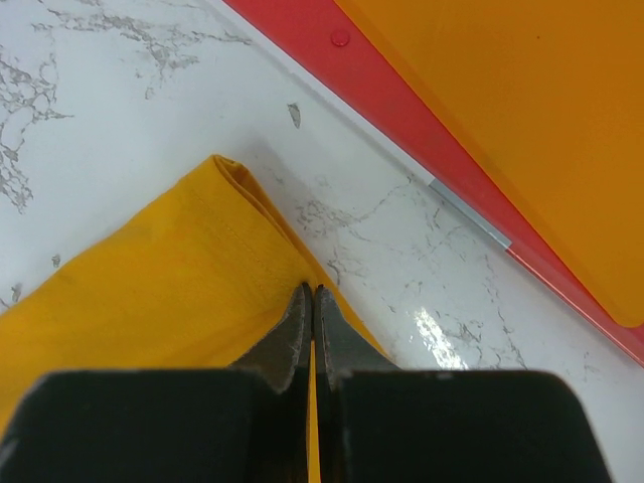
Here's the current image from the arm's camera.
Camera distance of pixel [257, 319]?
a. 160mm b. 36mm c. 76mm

a. 160mm

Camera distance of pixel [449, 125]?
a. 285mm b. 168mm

b. 168mm

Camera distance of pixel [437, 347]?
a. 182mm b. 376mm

a. 182mm

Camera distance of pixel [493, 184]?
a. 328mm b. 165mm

b. 165mm

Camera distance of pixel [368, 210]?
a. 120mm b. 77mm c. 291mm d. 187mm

d. 187mm

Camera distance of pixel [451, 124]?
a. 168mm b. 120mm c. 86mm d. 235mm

a. 168mm

